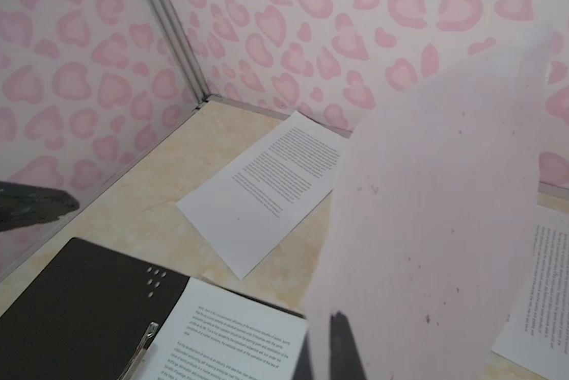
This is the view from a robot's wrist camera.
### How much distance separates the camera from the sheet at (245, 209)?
Approx. 57.9 centimeters.

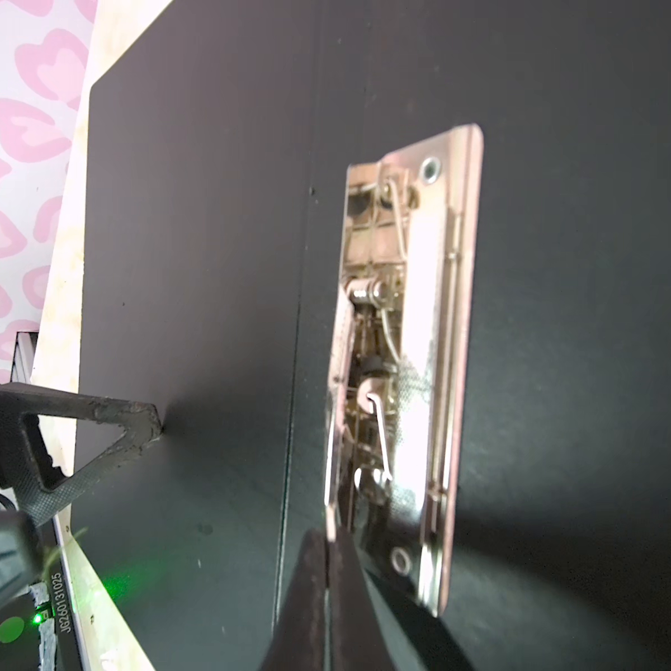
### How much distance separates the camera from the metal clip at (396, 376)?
Approx. 9.2 centimeters.

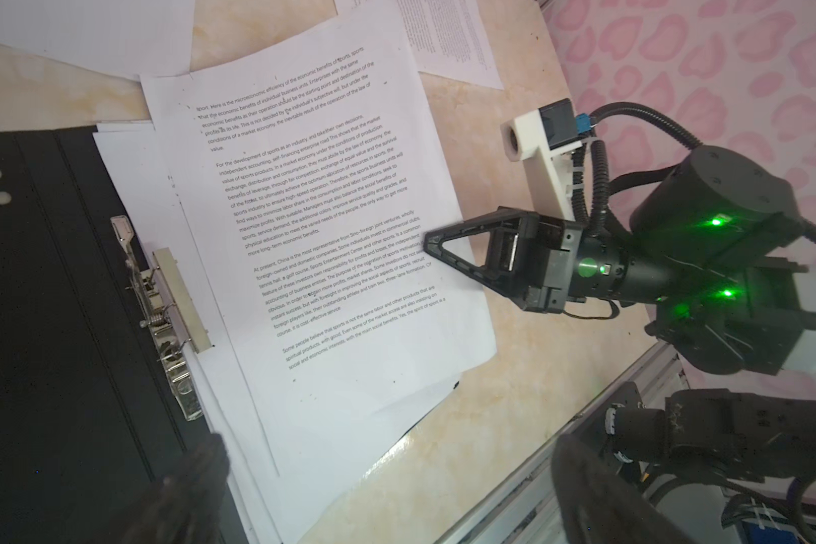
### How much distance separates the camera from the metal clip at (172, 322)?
Approx. 22.0 centimeters.

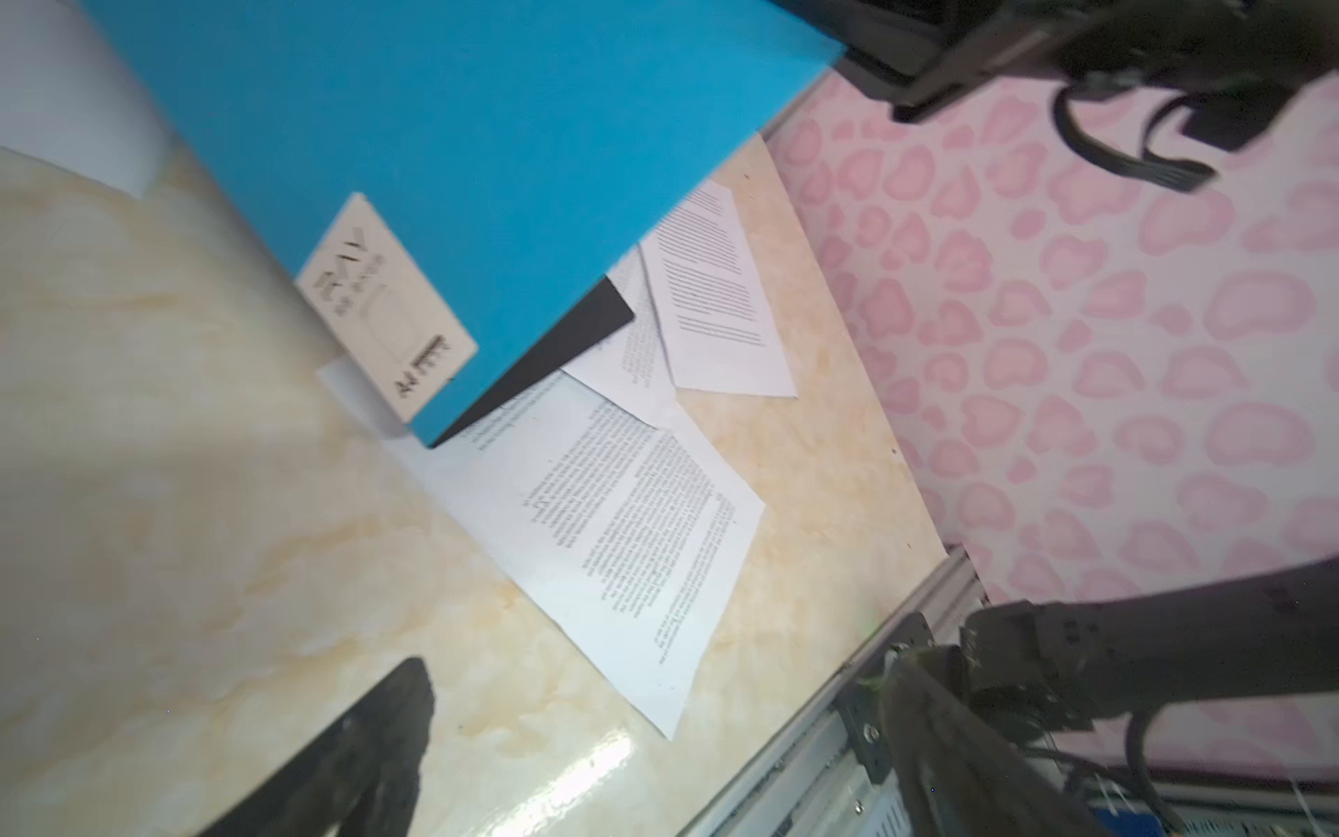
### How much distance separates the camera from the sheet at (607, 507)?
Approx. 33.7 centimeters.

